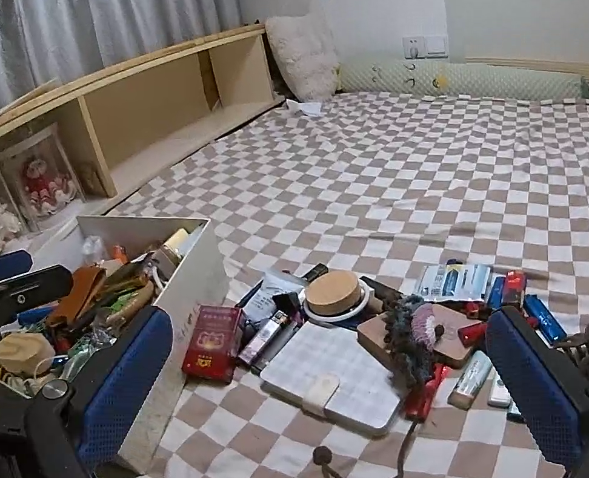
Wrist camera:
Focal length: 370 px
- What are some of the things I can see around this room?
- A bin of odds and ends, small items on a checkered cloth, a wooden shelf, a fluffy pillow, and a wall outlet
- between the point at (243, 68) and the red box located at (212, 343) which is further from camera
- The point at (243, 68)
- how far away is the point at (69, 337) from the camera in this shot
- 35.8 centimeters
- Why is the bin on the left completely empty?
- The bin on the left isn't empty; it's filled with a jumble of small items.
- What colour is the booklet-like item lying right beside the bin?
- Dark red
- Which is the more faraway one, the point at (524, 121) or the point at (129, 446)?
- The point at (524, 121)
